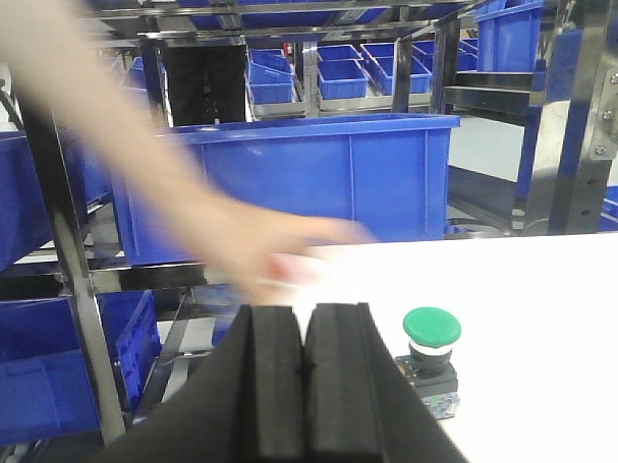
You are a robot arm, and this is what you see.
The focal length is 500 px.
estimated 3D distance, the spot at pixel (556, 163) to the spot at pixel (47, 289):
70.0cm.
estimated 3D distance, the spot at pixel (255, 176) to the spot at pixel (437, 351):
38.8cm.
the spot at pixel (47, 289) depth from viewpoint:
68.2cm.
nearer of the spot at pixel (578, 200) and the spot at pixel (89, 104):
The spot at pixel (89, 104).
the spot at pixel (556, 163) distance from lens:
67.5cm.
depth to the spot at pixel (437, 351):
32.4cm.
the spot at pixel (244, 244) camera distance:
35.7cm.
